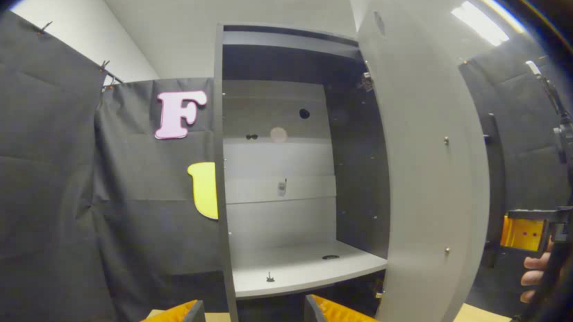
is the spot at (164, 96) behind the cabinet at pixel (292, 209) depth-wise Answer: yes
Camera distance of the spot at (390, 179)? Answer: 20.8 in
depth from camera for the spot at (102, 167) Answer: 36.0 in
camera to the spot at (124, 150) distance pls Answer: 38.4 in
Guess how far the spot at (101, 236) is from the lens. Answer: 29.2 in
